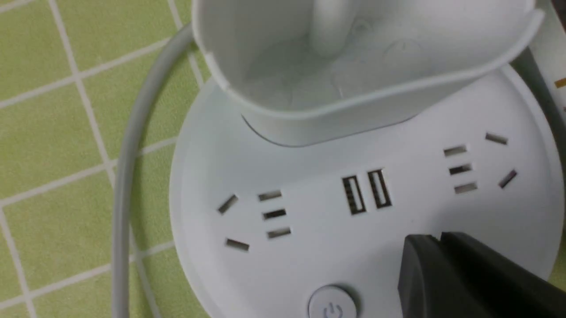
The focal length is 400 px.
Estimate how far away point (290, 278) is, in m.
0.13
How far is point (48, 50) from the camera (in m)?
0.17
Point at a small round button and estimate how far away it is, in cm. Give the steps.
Location: (330, 303)
Endpoints: (309, 301), (353, 301)
Size in pixels = 353 − 309 = 44 px
Actual size ≈ 1.4 cm
Distance from the camera = focal length × actual size ÷ size in pixels = 400 × 1.4 ÷ 44 = 12.7 cm
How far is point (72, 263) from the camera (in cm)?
16.3
